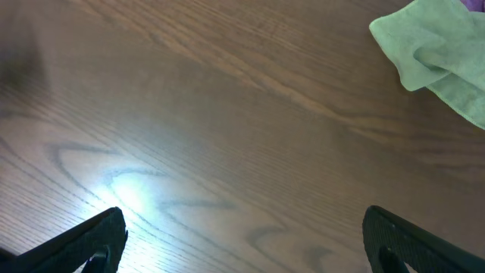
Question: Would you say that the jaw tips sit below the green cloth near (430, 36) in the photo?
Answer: yes

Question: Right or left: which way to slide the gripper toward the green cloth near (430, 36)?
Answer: right

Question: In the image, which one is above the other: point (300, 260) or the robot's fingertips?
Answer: the robot's fingertips

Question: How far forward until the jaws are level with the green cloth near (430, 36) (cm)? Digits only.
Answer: 31.7

